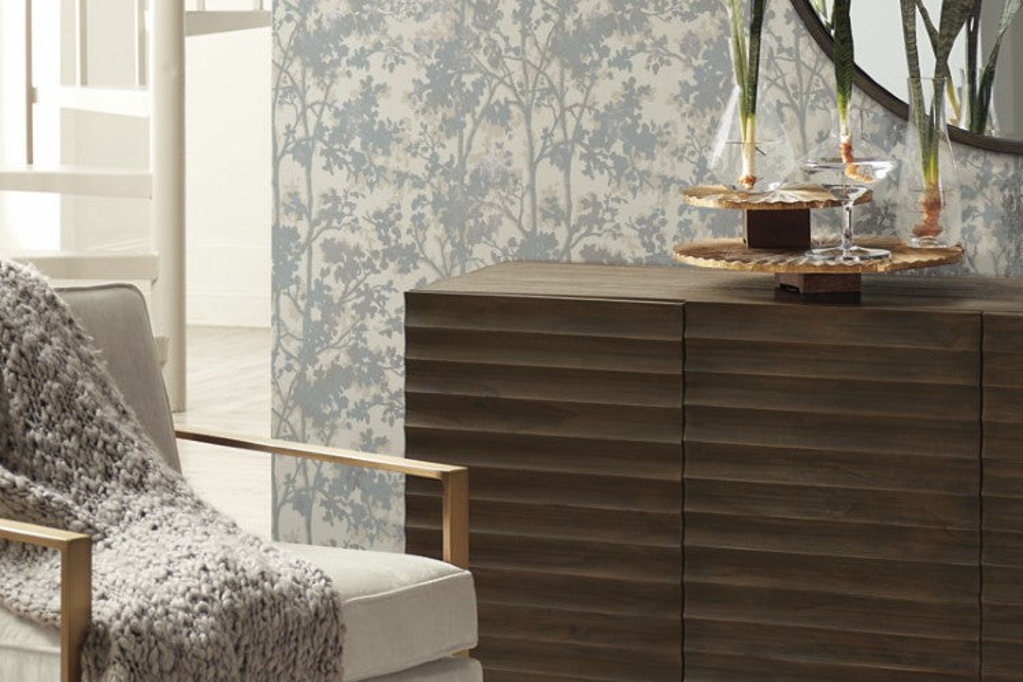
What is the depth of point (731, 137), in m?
3.23
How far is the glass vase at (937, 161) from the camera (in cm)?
319.3
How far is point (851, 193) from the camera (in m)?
3.08
